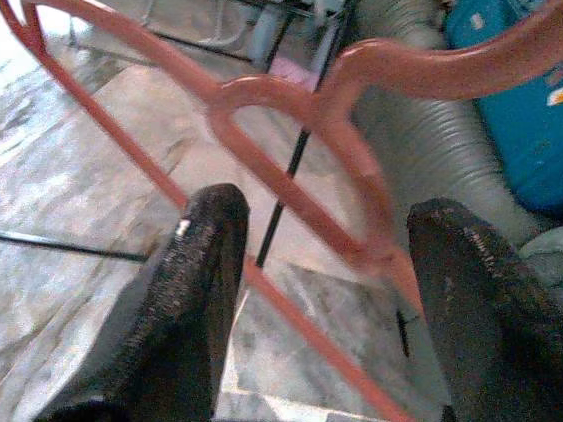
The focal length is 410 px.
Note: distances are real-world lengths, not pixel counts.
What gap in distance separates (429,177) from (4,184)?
87.4 centimetres

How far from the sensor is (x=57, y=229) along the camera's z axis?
0.847 m

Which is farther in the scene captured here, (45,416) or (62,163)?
(62,163)

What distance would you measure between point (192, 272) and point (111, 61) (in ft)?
4.180

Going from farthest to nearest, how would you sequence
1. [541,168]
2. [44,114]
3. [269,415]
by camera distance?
[44,114] → [269,415] → [541,168]

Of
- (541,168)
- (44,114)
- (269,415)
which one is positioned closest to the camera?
(541,168)

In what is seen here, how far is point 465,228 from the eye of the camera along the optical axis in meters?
0.076

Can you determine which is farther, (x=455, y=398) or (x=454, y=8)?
(x=454, y=8)

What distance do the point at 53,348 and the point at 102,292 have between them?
0.125 metres

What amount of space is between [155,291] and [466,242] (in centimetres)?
5.4

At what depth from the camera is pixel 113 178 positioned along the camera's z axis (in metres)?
0.957

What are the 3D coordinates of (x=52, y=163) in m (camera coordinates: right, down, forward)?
(-0.522, -0.109, 0.926)

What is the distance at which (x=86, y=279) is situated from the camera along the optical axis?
811 mm

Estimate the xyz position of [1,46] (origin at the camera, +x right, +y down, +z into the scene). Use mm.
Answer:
(-732, -430, 1054)

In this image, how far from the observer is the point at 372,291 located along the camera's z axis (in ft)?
3.318

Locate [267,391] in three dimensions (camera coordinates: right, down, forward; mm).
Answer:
(-27, 355, 808)

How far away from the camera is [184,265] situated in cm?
6.4

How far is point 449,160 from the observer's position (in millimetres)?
757

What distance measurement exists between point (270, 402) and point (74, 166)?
67.5 centimetres

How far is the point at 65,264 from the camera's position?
81.4cm

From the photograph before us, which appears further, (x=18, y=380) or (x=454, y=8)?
(x=454, y=8)

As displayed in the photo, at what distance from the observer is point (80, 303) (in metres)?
0.783

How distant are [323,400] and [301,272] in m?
0.282
